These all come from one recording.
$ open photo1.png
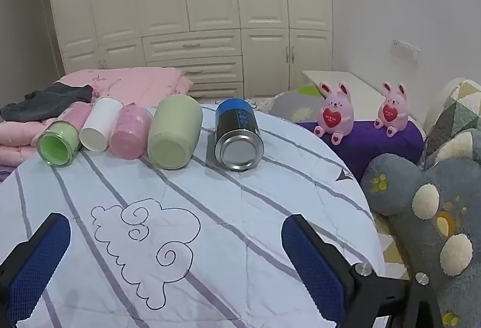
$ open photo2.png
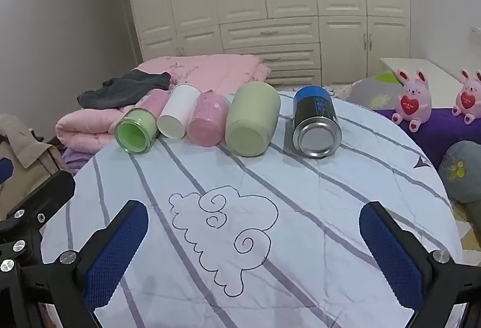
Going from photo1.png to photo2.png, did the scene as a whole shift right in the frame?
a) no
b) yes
b) yes
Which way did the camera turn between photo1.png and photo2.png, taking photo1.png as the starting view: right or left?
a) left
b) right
a) left
